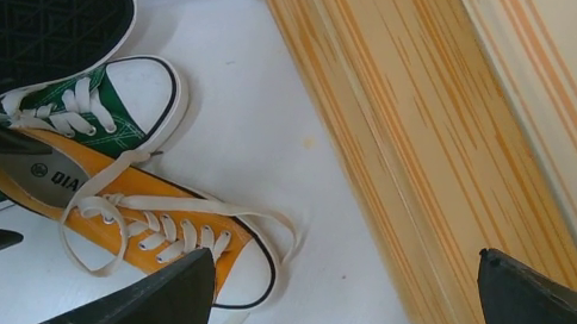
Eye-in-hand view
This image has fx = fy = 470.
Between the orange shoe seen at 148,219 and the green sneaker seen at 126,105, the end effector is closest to the orange shoe.
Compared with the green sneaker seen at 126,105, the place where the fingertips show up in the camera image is lower.
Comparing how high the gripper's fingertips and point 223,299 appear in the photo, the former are higher.
